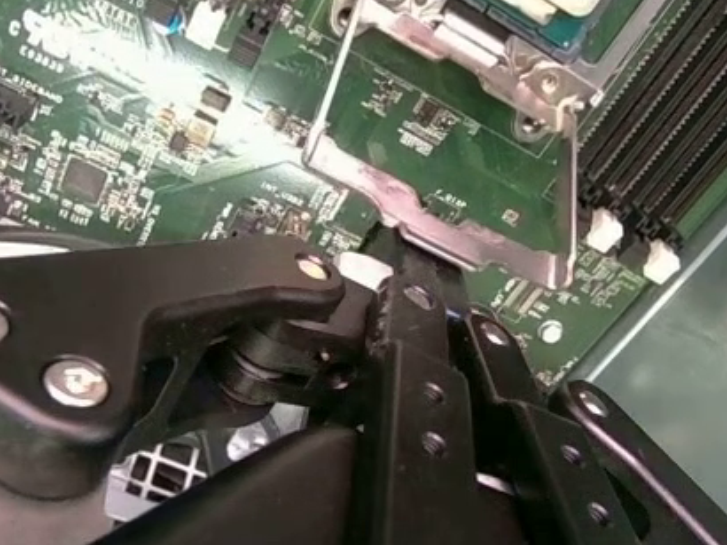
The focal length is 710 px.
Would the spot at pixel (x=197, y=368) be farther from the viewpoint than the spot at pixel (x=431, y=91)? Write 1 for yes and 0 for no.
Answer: 0
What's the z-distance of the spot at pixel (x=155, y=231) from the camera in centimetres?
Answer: around 20.6 cm
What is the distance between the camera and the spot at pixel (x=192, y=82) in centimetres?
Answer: around 18.4 cm
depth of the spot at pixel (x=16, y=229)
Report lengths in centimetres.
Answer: around 19.7 cm
